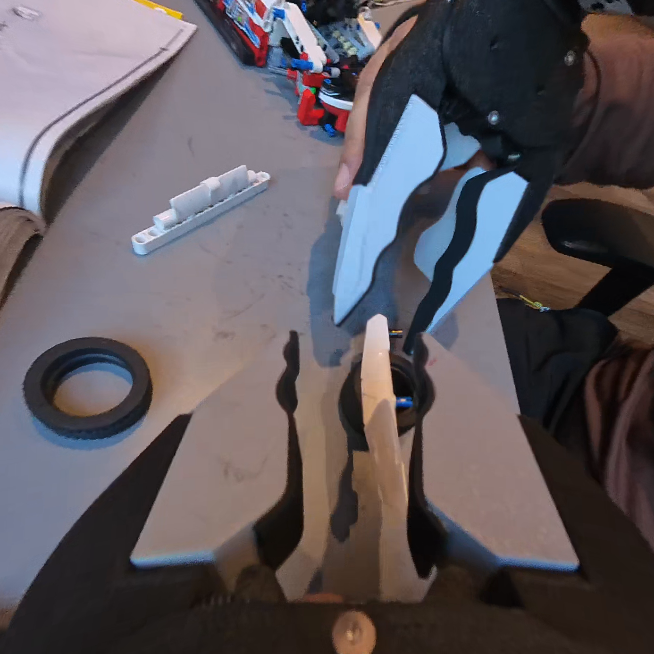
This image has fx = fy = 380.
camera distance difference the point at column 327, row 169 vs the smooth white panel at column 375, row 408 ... 13.9 cm
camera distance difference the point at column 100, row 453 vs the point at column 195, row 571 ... 9.9 cm
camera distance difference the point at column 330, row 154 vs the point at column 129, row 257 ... 10.7 cm
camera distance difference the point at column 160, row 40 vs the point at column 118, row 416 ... 17.3 cm
